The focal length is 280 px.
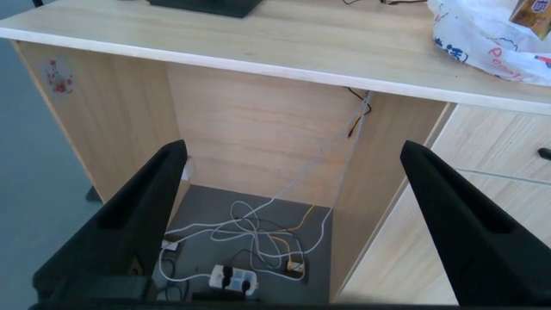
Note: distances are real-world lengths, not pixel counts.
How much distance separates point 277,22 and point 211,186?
3.190 feet

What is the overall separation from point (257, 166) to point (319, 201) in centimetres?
33.9

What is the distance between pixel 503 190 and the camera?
523mm

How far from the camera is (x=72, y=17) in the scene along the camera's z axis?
0.518m

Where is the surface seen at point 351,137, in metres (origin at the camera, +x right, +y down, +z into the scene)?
(0.282, -0.081, 1.040)

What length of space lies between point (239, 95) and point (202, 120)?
7.96 inches

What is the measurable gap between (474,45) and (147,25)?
0.560 meters

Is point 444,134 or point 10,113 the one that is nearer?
point 444,134

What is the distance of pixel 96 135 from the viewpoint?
725 mm

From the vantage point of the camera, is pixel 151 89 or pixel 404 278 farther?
pixel 151 89

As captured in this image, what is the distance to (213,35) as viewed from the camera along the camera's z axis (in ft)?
1.634

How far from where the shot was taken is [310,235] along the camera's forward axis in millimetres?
1229

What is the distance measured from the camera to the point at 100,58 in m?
0.677

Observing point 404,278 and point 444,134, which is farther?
point 404,278

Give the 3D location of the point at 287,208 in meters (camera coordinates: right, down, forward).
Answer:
(0.054, 0.231, 1.310)

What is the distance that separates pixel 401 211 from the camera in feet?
1.978

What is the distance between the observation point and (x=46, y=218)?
1.285 meters
